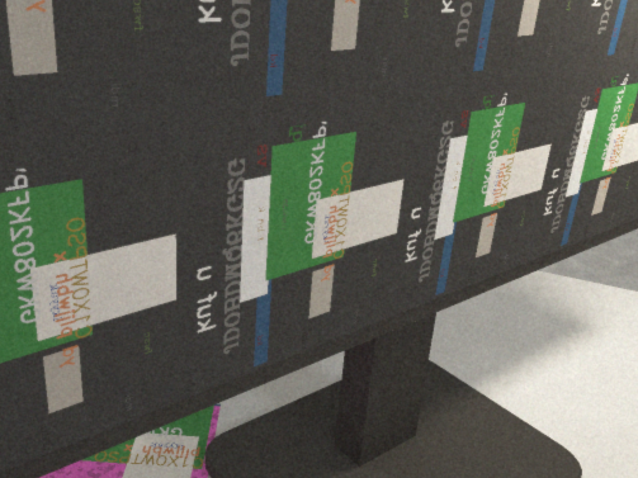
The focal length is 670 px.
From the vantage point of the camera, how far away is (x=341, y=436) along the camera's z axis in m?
0.462

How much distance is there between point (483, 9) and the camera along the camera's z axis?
0.349 m

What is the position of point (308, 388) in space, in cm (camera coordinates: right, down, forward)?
(-0.9, 12.0, 54.2)

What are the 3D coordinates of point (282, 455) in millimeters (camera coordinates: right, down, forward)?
(-26, 146, 457)

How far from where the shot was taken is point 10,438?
25.8 cm

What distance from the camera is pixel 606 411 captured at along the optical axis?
1.809 ft

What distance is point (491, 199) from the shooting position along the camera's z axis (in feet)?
1.377

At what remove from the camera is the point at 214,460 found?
0.446 meters

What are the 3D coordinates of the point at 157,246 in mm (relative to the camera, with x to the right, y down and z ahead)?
(-66, 3, 271)

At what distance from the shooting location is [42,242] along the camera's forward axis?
0.237 m

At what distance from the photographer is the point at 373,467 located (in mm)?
456

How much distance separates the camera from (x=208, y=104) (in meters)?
0.262
